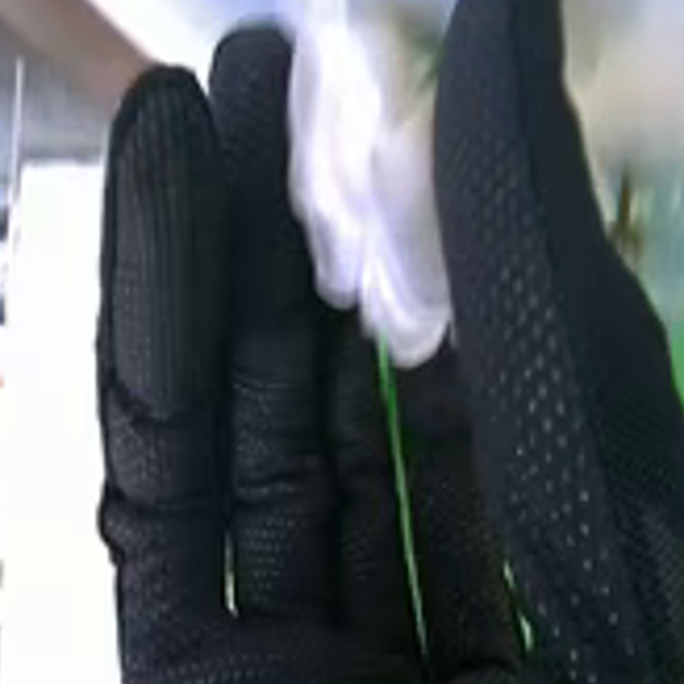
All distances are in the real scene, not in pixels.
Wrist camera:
Query: The point at (47, 298) to the point at (31, 648), how far?
Result: 4.0 ft
Query: From the viewpoint of this shot, is the point at (56, 202) under 20 ft away?
Result: yes
Query: What's the depth to the point at (72, 410)?
Result: 9.2 ft
Query: Could you tell me how far apart the point at (56, 202) and the point at (72, 410) really are?
Result: 2.4 ft
Query: camera to the point at (31, 648) distance pls
Result: 9.3 ft
Query: Find the depth of the point at (47, 298).
Result: 9.4 ft
Query: From where this photo was taken, how far away is the point at (52, 560)?
Result: 9.2 ft
